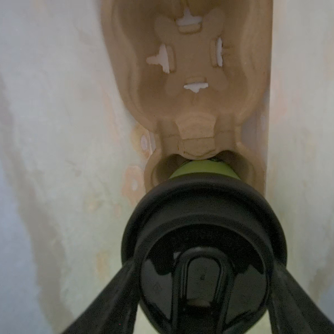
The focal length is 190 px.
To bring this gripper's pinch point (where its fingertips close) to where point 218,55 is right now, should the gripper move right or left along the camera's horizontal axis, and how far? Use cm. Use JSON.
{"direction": "right", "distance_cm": 2.3}

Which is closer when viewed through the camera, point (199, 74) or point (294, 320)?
point (294, 320)

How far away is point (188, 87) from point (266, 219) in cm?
11.3

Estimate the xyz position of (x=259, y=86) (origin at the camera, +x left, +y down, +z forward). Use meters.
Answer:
(-0.069, -0.057, 0.129)

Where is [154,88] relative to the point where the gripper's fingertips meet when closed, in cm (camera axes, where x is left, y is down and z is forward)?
(2.6, -10.5, 5.4)

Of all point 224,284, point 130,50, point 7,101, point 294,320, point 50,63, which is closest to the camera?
point 294,320

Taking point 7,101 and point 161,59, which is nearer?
point 161,59

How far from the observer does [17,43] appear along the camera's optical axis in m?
0.194

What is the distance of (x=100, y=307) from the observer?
0.075m

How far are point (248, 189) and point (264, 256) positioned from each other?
0.094 ft

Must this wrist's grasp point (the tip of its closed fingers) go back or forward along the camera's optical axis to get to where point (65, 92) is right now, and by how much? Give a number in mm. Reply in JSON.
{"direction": "forward", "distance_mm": 104}

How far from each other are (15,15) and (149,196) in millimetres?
202

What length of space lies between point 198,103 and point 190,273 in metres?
0.114

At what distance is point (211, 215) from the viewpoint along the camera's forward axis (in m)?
0.077

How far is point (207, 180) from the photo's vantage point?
0.088 meters

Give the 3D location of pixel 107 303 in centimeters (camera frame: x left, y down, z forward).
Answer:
(2.1, 4.8, 7.8)

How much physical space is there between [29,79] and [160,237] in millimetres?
202

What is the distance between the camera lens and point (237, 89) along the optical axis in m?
0.139

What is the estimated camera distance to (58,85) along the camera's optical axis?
0.197 metres

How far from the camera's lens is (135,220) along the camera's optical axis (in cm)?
9.9

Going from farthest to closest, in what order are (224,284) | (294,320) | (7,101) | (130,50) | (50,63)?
(7,101) → (50,63) → (130,50) → (224,284) → (294,320)

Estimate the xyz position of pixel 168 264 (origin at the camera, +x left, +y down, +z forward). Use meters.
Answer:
(-0.002, 0.042, 0.089)

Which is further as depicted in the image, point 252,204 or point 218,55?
point 218,55

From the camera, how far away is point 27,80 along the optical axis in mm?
203

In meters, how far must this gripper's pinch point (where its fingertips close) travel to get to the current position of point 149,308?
0.030

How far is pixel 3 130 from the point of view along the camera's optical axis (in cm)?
23.2

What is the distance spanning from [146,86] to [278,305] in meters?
0.145
